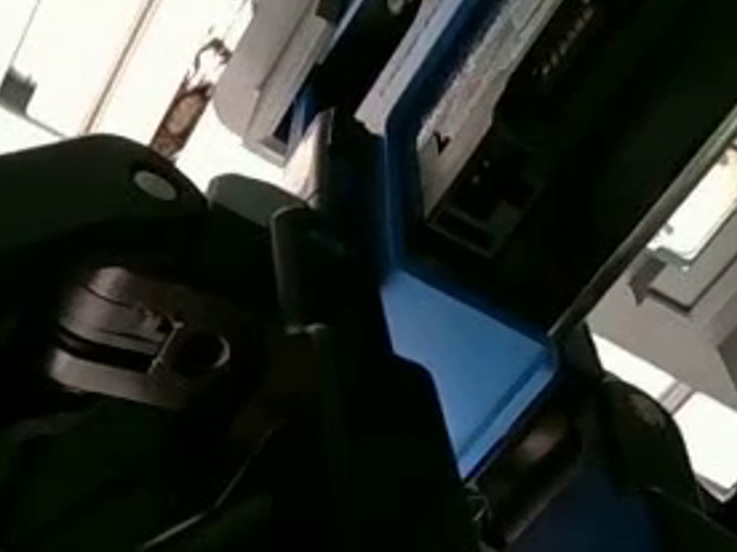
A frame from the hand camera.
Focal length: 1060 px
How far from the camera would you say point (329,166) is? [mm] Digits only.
143
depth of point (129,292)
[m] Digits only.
0.106
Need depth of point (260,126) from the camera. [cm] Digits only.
22.9
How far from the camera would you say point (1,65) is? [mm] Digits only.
264
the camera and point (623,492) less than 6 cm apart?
nope
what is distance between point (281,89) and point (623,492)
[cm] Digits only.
14.3
